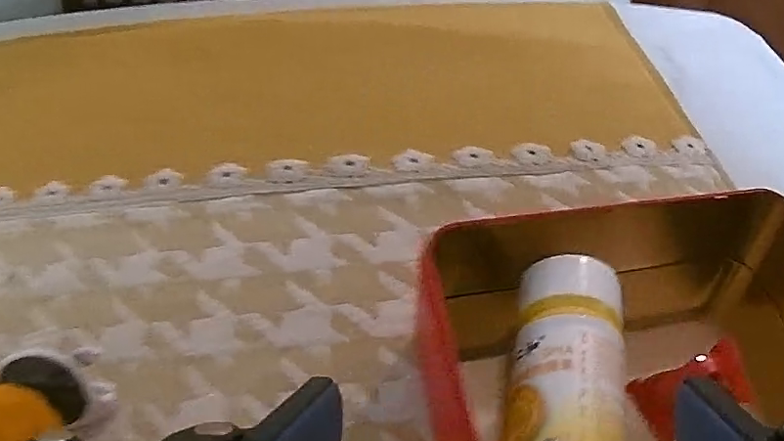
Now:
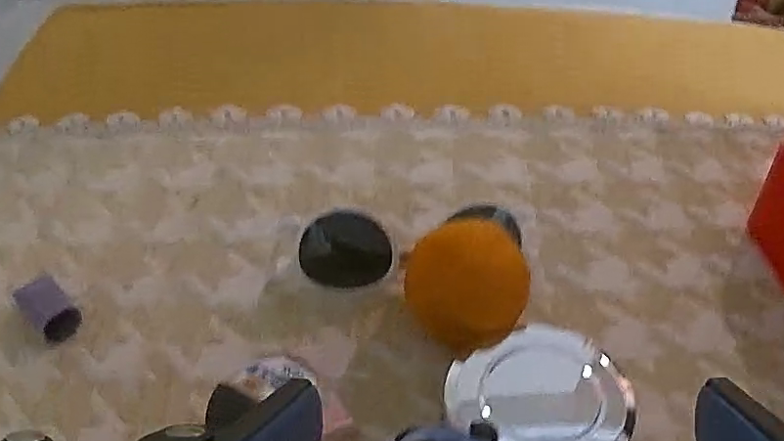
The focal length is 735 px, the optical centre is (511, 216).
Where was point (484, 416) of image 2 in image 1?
out of view
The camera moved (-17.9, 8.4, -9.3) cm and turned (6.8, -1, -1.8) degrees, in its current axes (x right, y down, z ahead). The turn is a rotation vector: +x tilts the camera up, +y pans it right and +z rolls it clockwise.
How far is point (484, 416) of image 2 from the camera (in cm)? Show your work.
Match in image 1: out of view, so can't triangulate
Depth by eye: about 26.3 cm
